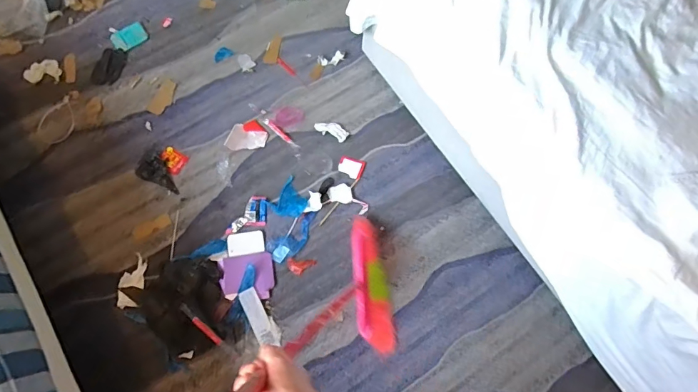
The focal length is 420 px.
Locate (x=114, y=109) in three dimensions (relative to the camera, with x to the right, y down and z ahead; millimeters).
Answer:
(-707, -261, 1267)

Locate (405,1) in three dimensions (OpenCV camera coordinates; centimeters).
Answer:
(13.2, -45.5, 98.0)

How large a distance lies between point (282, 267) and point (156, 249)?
13.79 inches

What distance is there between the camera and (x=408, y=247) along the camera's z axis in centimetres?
120.4

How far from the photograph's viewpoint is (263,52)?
135.3 centimetres

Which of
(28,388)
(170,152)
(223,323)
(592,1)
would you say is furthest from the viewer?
(170,152)

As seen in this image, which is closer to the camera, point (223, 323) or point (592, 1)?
point (592, 1)

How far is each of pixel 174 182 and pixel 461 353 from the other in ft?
3.057

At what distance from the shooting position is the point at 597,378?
110.4 centimetres

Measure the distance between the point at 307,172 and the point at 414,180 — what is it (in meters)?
0.317

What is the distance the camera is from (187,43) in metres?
1.350

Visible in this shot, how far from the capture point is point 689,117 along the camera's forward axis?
79.5 cm

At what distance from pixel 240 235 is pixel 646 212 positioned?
940mm

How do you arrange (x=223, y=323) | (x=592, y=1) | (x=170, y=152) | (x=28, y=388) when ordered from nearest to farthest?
(x=28, y=388) < (x=592, y=1) < (x=223, y=323) < (x=170, y=152)

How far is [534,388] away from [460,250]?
403 mm

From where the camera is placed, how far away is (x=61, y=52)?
130.7 centimetres

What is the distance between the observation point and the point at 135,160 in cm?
123.4

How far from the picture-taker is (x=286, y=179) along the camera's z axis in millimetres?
1221

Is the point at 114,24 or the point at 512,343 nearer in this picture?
the point at 512,343

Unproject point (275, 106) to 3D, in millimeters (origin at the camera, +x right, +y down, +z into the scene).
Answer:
(-229, -278, 1304)

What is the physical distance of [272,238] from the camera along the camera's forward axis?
117.6cm

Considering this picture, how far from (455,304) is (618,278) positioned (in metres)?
0.410

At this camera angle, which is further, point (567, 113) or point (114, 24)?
point (114, 24)
